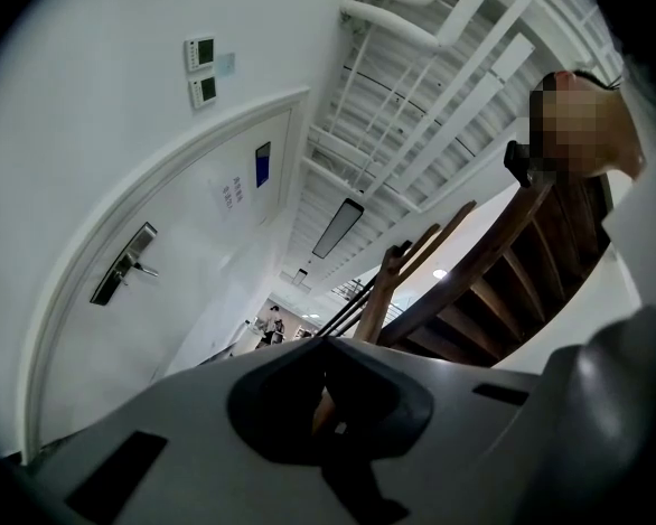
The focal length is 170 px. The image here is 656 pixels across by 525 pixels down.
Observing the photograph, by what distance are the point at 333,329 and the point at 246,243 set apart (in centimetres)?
151.8

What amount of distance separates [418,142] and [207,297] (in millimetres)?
1920

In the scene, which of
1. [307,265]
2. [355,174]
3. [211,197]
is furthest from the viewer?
[307,265]

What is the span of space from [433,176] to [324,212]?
1.347 m

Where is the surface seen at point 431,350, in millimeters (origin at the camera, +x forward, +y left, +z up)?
(1155, -828, -709)

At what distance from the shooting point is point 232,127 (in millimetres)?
458

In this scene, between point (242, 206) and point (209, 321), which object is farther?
point (209, 321)

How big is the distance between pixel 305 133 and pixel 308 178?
2.509ft

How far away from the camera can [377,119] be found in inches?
39.55

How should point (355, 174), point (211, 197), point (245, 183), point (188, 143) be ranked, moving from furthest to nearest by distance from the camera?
point (355, 174)
point (245, 183)
point (211, 197)
point (188, 143)

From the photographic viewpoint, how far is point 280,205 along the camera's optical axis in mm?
1528

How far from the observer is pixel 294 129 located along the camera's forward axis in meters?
0.870

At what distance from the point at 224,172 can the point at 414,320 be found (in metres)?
1.407

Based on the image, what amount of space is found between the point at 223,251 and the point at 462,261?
1586 mm

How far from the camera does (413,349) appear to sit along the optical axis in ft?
4.277

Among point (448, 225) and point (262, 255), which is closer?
point (448, 225)

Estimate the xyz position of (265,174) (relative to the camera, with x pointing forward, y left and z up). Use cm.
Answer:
(94.3, 38.8, 55.8)

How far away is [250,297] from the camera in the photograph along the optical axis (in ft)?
8.847

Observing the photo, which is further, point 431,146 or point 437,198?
point 437,198

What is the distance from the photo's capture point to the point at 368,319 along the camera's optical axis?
54.76 inches

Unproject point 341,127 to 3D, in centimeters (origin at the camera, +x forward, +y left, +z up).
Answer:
(116.3, -12.7, 112.2)

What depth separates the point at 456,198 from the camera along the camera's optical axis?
1.023 m

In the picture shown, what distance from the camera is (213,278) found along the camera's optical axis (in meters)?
1.072
